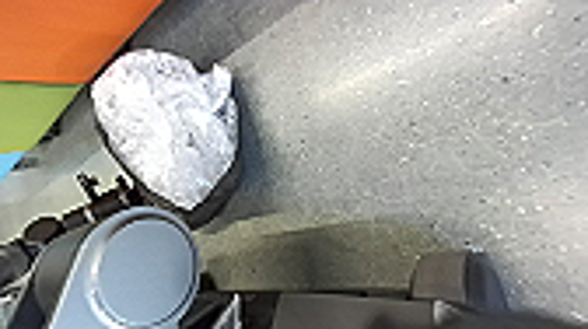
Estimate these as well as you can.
Can I get the width of the white wad in cm? Round it. Number only. 24
How far off is the dark round holder from whoever took this picture in cm? Round it. Number only. 59
